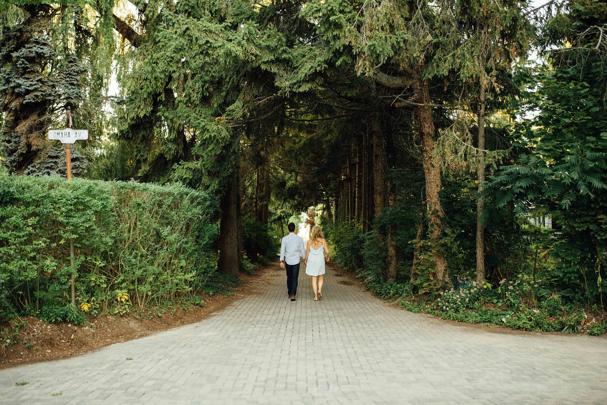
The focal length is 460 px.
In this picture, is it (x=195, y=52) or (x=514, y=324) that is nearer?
(x=514, y=324)

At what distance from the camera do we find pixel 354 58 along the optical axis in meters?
9.77

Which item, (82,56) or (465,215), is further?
(82,56)

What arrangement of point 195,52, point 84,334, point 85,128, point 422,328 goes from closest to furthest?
point 84,334 → point 422,328 → point 195,52 → point 85,128

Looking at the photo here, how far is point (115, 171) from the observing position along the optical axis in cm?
1372

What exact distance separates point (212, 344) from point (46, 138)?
8911mm

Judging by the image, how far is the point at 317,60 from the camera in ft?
31.3

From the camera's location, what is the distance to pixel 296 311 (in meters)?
9.95

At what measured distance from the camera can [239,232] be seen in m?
18.1

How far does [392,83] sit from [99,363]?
8.47 metres

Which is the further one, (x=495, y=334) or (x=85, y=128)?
(x=85, y=128)

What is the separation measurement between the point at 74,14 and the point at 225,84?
4.53m

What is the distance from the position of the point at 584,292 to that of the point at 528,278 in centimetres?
127

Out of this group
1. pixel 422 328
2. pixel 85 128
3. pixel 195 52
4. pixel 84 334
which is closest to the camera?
pixel 84 334

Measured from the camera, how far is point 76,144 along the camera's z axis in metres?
12.8

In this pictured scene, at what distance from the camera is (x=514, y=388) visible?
16.0ft

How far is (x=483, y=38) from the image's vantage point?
368 inches

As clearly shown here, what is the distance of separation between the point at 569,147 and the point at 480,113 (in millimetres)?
2126

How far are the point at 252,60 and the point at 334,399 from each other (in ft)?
25.3

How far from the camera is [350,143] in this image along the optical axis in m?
21.1

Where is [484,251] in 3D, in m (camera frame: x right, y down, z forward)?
(4.06, 1.11, 10.32)

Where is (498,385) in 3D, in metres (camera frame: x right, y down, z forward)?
(2.12, 1.99, 5.00)

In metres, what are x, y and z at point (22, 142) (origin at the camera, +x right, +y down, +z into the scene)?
(-7.46, -1.61, 12.22)
